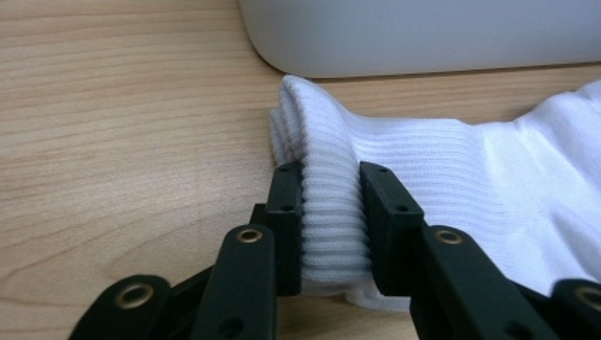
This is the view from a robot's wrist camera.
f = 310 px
### How far off is the spot at (522, 261) from whoever took this picture?
Roughly 16.4 cm.

### depth from camera for the ribbed cuff near (329, 206)
I'd estimate 9.5 cm.

### Let me know the depth of the spot at (227, 211).
Roughly 15.4 cm.

### Is the gap between the camera and the spot at (522, 303) smaller than 10 cm?
yes

### Judging from the image, how far is the spot at (401, 153) from the ribbed cuff near (329, 206)?
They're about 8.1 cm apart.

### Estimate the distance from the camera to the spot at (401, 153).
About 16.1 cm from the camera.

### Please estimate how far the spot at (547, 99) lies from the spot at (522, 261).
My estimate is 10.5 cm.

